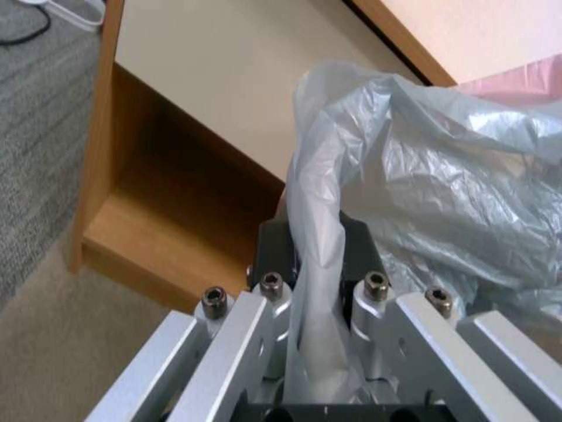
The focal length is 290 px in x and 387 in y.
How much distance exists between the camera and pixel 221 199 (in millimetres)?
567

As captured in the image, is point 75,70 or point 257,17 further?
point 75,70

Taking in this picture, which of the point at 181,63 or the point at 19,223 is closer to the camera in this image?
the point at 181,63

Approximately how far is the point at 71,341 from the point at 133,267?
9.9 centimetres

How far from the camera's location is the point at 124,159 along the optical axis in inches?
17.21

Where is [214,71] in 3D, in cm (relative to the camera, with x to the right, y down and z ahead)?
(-6.2, -9.7, 26.7)

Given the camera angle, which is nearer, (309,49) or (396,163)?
(396,163)

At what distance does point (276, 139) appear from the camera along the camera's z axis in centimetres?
29.9

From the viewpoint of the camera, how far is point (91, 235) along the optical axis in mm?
384

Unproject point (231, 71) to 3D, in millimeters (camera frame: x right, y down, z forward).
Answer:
(-46, -97, 266)

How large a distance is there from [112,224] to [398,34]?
1.320ft

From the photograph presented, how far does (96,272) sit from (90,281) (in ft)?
0.042

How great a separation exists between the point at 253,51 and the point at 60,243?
0.375 metres

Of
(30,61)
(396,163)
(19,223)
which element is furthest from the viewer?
(30,61)

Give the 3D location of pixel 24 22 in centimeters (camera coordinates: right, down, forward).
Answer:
(-54.7, -29.9, 60.6)

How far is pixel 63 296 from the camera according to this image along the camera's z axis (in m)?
0.387

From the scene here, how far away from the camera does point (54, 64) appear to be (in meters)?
0.596

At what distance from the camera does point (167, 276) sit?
0.418 m

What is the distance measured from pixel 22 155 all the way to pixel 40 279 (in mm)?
182

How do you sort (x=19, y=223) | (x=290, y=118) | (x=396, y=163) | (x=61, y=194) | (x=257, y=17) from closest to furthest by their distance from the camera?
(x=396, y=163), (x=257, y=17), (x=290, y=118), (x=19, y=223), (x=61, y=194)

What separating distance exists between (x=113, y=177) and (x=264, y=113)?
265mm

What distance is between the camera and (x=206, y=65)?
265 millimetres

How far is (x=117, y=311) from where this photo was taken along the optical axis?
415 mm
